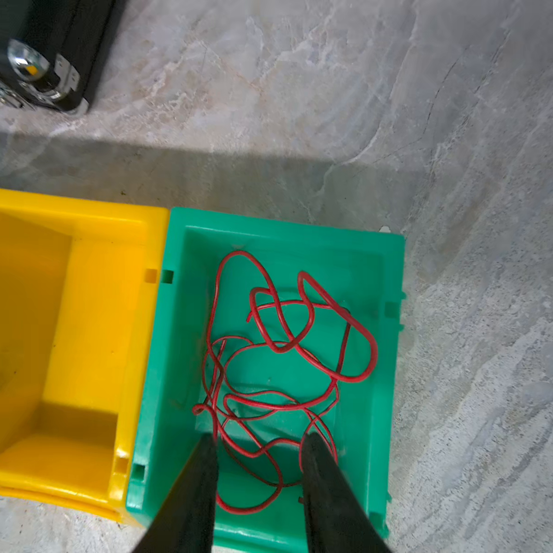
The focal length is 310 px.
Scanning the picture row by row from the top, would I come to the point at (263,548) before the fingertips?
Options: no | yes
no
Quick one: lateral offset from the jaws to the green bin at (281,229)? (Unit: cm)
1.4 cm to the right
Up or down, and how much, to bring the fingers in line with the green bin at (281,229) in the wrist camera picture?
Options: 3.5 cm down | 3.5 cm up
3.5 cm up
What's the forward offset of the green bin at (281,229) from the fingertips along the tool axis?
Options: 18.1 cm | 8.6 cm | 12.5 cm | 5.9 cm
8.6 cm
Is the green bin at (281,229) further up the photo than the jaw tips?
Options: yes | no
yes
